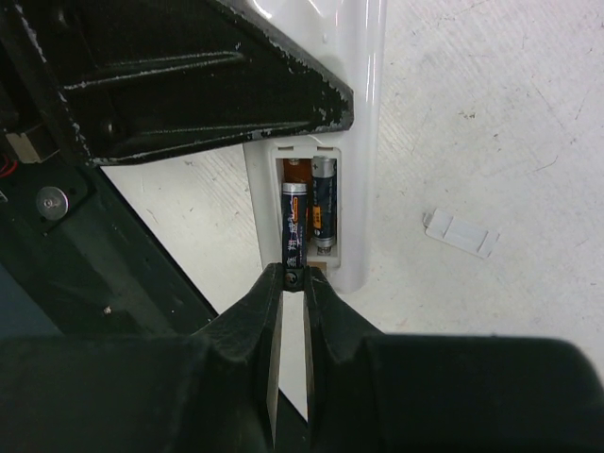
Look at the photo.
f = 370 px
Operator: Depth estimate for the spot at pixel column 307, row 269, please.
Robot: Somewhere near 134 mm.
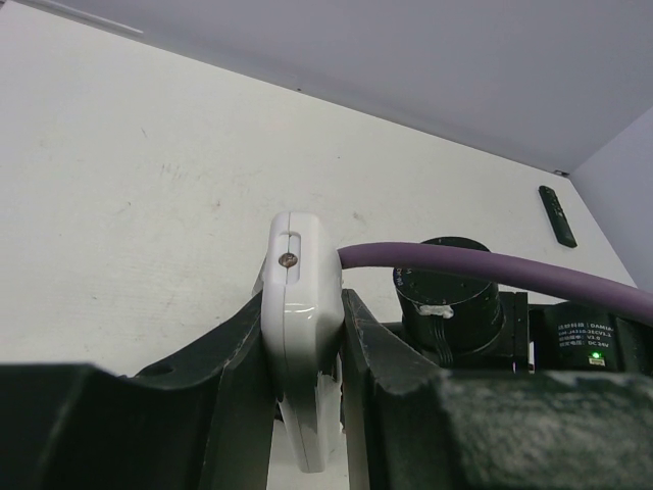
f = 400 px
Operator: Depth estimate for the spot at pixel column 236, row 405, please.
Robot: Somewhere near 76 mm.
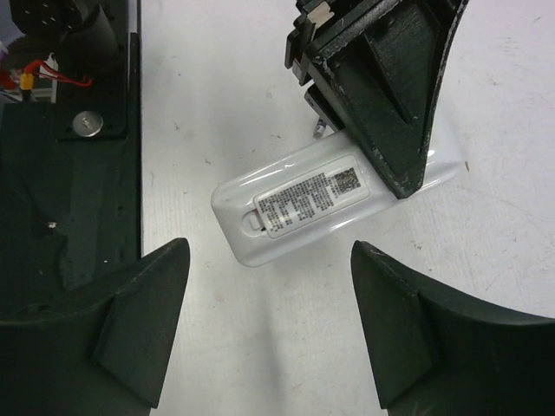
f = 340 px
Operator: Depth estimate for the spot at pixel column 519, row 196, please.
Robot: Somewhere near 365 mm.
